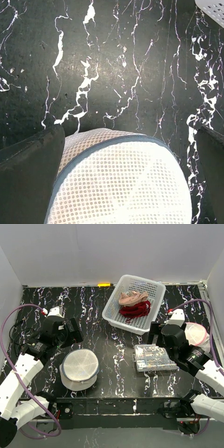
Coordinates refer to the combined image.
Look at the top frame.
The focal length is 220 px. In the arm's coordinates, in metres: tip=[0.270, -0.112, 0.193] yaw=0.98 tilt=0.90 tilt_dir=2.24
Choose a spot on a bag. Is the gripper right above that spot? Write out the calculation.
Bag: pixel (120, 183)
Going straight down, the gripper lands at: (85, 111)
Gap right in the picture ≈ 0.015 m
Gap up in the picture ≈ -0.064 m
Picture right, in the arm's axes = (cos(yaw), sin(yaw)) = (cos(0.98), sin(0.98)) = (0.557, 0.830)
Picture up, in the arm's axes = (-sin(yaw), cos(yaw)) = (-0.830, 0.557)
Move = gap right * picture right + gap up * picture up = 0.015 * (0.557, 0.830) + (-0.064) * (-0.830, 0.557) = (0.061, -0.023) m
Goal = tip + move = (0.270, -0.112) + (0.061, -0.023) = (0.331, -0.135) m
Distance to move = sqrt(0.061^2 + (-0.023)^2) = 0.065 m
Lined up (within 0.02 m)? 0.065 >= 0.02, so no
